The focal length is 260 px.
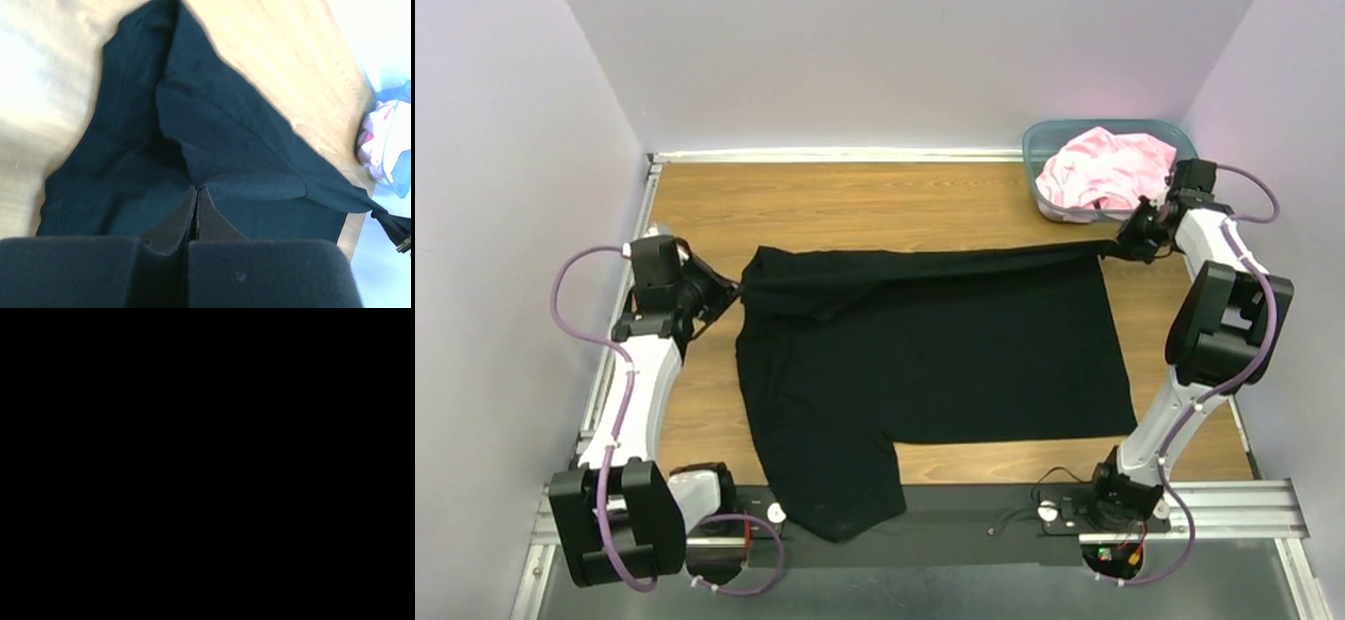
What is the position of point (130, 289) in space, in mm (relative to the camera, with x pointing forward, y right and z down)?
(35, -10, 19)

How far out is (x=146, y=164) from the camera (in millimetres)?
286

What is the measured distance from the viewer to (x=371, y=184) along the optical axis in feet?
2.73

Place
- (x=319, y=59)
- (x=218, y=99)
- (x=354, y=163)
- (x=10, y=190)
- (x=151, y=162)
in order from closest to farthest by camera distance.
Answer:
(x=10, y=190) → (x=151, y=162) → (x=218, y=99) → (x=319, y=59) → (x=354, y=163)

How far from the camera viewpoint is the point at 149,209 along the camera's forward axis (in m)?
0.30

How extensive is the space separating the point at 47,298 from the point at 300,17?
0.51 m

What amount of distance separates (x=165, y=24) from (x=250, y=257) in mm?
293

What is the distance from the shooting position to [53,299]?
29mm

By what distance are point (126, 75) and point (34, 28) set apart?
3.17 inches

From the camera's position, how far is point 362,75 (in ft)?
2.11

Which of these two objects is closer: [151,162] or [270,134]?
[151,162]

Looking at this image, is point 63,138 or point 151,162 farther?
point 151,162

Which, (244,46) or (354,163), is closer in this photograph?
(244,46)

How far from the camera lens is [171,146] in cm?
30.0

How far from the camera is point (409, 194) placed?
32.36 inches

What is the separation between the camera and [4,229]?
0.711 ft

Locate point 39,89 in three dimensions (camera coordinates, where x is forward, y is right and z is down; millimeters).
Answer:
(218, -138, -53)

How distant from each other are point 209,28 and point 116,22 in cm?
11.8

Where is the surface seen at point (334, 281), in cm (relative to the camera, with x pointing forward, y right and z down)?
(3.0, 1.5, 1.5)

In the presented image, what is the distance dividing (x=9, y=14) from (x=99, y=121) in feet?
0.33

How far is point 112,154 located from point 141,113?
52mm

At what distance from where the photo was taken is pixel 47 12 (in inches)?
8.42

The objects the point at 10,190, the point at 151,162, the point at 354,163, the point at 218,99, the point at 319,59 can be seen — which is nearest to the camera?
the point at 10,190
